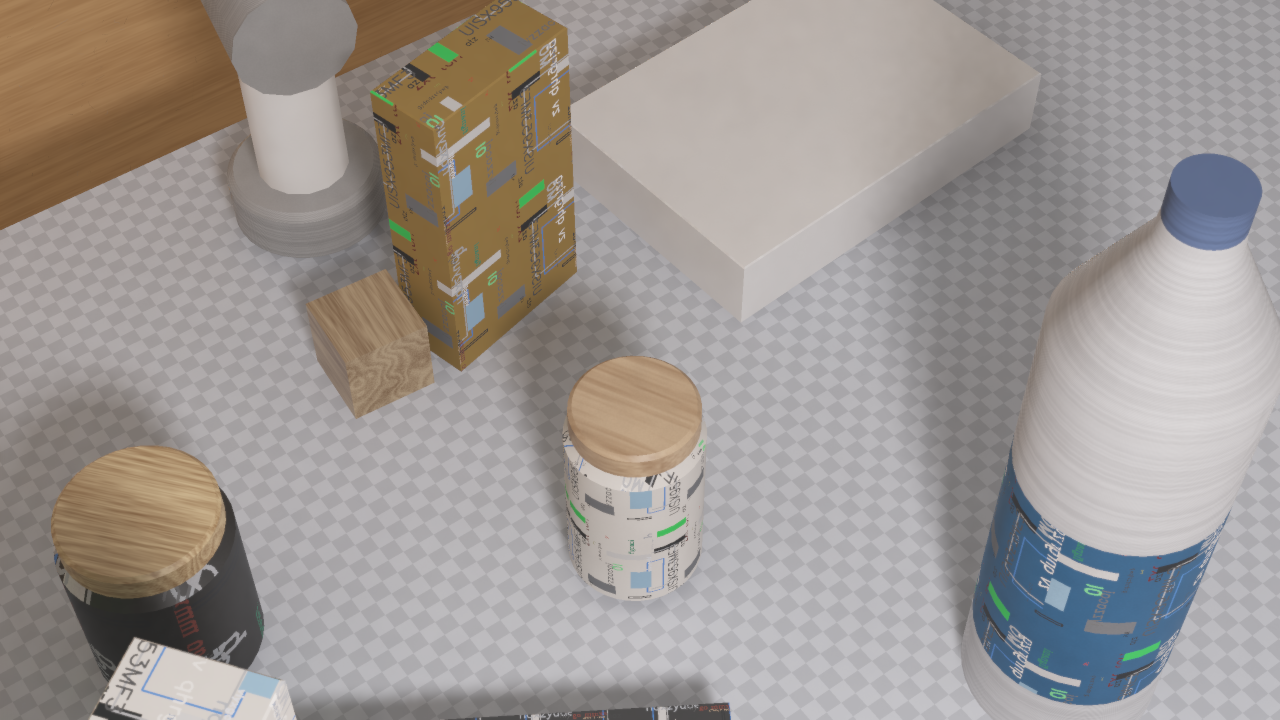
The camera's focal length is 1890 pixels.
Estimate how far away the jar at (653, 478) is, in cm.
82.9
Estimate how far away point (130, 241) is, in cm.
103.7
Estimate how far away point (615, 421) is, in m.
0.815
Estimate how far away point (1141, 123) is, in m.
1.096
